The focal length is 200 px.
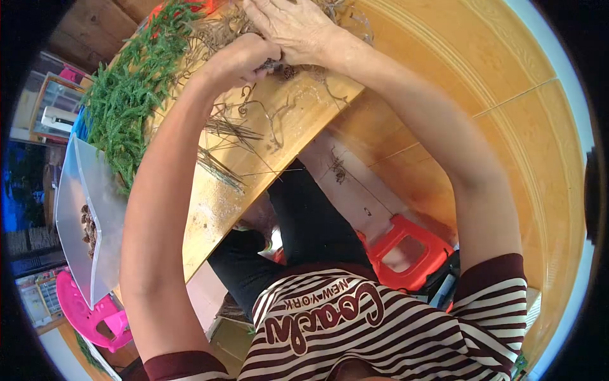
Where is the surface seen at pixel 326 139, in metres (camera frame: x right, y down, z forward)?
(0.130, -0.301, 1.015)

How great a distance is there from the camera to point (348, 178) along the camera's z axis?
101.4 cm

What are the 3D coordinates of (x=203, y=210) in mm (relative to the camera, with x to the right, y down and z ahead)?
(-170, 25, 303)

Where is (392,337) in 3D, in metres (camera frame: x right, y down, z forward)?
(0.109, 0.172, 0.171)

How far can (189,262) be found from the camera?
0.31 metres

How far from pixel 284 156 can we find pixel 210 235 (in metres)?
0.18

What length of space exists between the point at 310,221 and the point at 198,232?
0.28 metres

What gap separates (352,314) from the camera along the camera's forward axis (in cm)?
23.2

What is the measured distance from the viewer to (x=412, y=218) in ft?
3.00

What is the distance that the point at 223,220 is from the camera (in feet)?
0.99

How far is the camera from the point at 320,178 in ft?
3.49

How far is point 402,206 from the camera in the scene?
954 millimetres

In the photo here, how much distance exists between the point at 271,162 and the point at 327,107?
0.423 feet

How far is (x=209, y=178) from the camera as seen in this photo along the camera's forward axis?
11.87 inches

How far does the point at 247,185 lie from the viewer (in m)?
0.30

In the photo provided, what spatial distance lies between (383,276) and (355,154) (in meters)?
0.63
